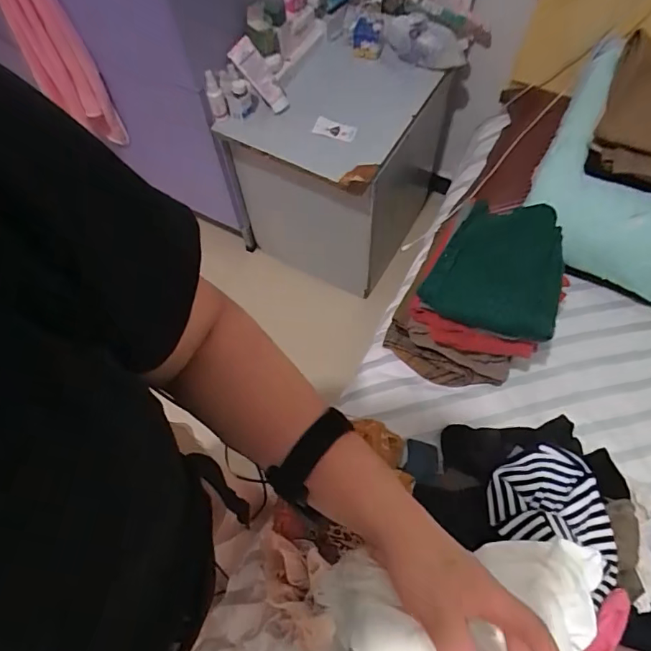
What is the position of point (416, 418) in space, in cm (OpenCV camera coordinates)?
(16.6, 17.0, 88.0)

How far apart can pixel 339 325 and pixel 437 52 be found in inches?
31.43

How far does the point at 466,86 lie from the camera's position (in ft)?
4.112

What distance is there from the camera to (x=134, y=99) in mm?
1102

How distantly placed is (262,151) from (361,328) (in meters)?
0.680

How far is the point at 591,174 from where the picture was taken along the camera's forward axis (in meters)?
0.854

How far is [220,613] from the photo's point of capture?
0.750 m

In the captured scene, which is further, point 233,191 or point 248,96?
point 233,191

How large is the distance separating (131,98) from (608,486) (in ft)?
4.112

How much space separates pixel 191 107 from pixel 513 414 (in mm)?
912

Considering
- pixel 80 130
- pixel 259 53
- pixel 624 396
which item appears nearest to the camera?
pixel 80 130

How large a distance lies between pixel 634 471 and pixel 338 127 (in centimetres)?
85.9

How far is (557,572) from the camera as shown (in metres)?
0.623

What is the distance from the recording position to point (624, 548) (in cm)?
70.3

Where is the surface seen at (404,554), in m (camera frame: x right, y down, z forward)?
(0.053, 0.153, 0.321)

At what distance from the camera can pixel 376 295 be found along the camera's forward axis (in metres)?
1.476

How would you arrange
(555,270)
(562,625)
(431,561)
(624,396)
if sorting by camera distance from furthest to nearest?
1. (624,396)
2. (555,270)
3. (562,625)
4. (431,561)

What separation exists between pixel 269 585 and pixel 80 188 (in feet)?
2.172

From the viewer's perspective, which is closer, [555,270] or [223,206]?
[555,270]

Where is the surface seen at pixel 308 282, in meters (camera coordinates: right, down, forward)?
(-0.054, -0.138, 1.524)

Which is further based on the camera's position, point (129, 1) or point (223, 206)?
point (223, 206)

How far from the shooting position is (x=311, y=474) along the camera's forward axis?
1.157 ft

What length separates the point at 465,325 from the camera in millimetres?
783
